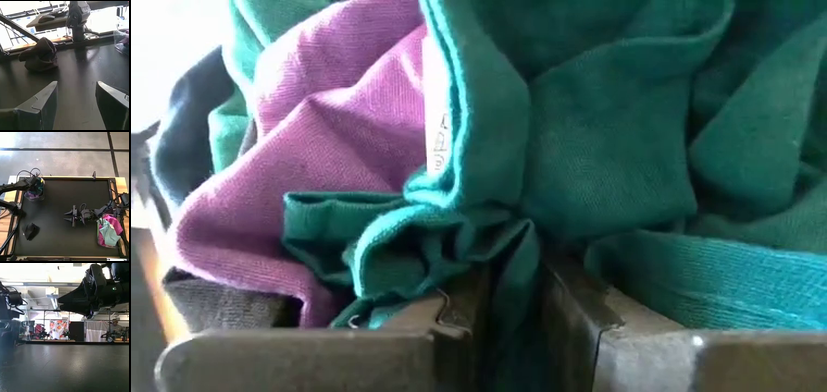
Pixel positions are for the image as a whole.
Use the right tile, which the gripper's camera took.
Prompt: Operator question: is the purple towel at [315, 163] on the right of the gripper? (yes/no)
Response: no

